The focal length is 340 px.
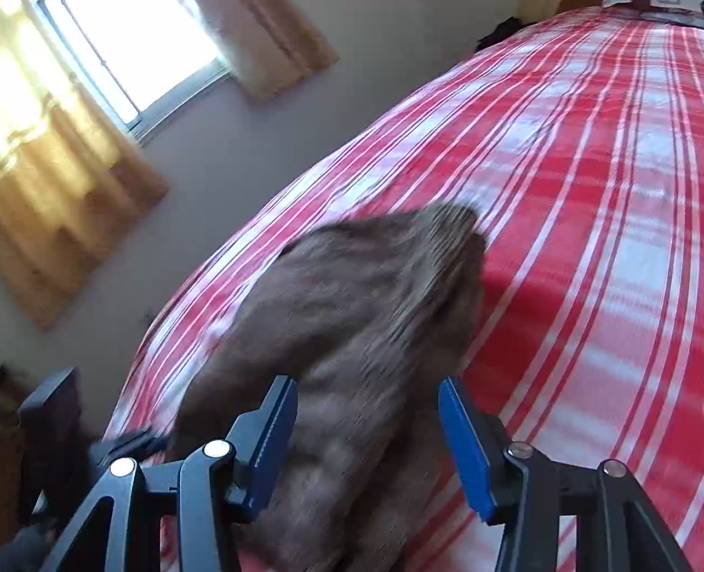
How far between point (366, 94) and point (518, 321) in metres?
1.455

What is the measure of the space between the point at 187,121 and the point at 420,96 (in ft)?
2.902

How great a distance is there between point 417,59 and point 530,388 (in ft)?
5.770

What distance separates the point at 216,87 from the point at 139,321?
3.113ft

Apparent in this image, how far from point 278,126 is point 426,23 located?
3.406 ft

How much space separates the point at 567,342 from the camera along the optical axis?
159mm

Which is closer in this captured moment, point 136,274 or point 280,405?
point 280,405

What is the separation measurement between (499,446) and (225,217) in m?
1.301

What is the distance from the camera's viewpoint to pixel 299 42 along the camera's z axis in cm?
105.7

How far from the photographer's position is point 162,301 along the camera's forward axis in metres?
1.175

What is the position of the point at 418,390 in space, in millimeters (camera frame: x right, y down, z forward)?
(32, 50, 154)

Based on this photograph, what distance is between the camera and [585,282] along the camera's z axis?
0.580 ft

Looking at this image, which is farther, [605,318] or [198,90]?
[198,90]

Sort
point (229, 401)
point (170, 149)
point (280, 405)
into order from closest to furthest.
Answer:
point (280, 405) < point (229, 401) < point (170, 149)

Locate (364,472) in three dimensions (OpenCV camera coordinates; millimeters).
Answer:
(5, 82, 132)

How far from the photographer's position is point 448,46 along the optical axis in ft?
4.849

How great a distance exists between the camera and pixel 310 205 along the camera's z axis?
1.483ft

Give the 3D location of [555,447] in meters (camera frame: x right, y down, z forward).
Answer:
(0.097, 0.077, 0.125)

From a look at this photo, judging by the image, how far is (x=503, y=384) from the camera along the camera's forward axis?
0.165 m

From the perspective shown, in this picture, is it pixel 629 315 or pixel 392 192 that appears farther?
pixel 392 192

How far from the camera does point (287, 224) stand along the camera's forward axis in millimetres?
446

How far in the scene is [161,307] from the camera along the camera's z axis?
1.177 meters

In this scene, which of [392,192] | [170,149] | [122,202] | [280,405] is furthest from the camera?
[170,149]
